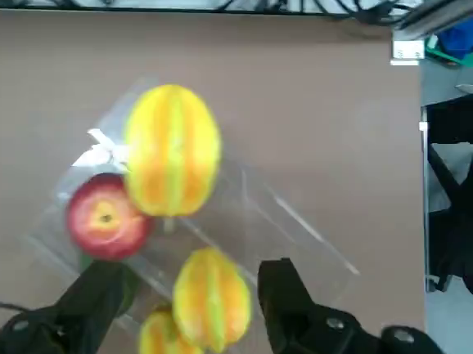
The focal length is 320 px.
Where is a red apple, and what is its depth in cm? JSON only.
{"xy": [106, 225], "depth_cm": 26.9}
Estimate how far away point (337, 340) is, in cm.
8.6
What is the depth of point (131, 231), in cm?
27.3
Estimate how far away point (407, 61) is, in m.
0.48
